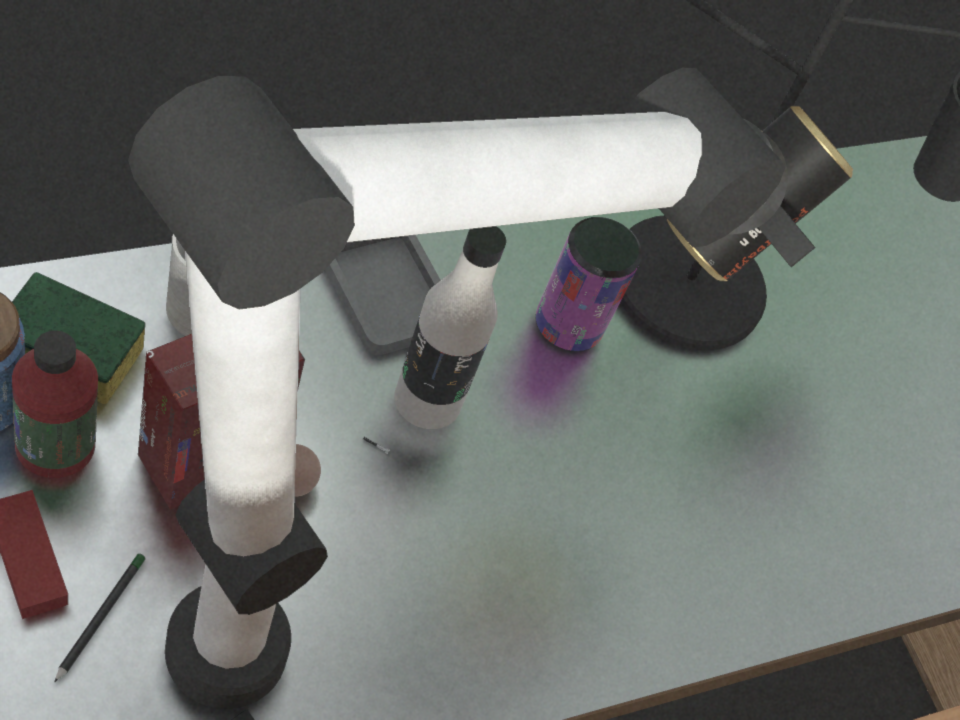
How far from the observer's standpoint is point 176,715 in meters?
1.15

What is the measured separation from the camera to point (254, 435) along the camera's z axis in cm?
84.1

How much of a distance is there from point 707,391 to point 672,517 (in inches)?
5.63

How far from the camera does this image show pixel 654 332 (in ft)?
4.73

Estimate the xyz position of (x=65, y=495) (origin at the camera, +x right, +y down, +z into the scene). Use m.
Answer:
(-0.328, 0.107, 1.228)

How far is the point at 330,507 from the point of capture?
1274 millimetres

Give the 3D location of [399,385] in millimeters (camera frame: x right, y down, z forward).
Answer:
(-69, 22, 1326)

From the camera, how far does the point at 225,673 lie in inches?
44.86

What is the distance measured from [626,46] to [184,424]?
1907 millimetres

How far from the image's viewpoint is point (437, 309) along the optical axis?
4.004ft

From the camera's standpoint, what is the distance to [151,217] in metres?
2.41

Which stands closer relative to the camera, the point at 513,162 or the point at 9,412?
the point at 513,162

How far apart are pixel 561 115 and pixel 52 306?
158.8cm

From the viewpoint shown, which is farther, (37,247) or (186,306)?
(37,247)

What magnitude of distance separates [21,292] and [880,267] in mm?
833

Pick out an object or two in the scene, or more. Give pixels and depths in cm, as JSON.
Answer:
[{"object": "bottle", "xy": [55, 407], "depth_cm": 115.3}]

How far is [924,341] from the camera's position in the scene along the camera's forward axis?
1.52 metres
